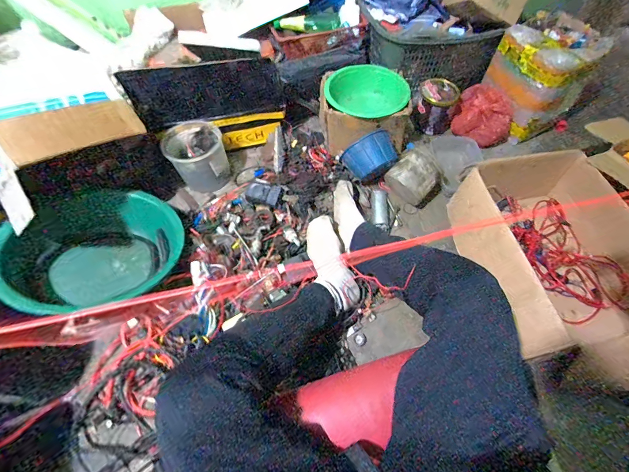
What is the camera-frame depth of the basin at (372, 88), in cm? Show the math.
Edge pixels: (323, 91), (411, 91)
Real size across the line of sight: about 29.2 cm
Size in the image = 411 - 323 = 88 px
Focal length: about 330 px
Distance = focal length * real size / size in the image = 330 * 29.2 / 88 = 109.5 cm
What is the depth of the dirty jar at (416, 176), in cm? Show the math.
Edge pixels: (389, 193), (433, 156)
Real size across the line of sight: about 17.9 cm
Size in the image = sqrt((433 - 389)^2 + (193 - 156)^2) = 57 px
Distance = focal length * real size / size in the image = 330 * 17.9 / 57 = 103.6 cm
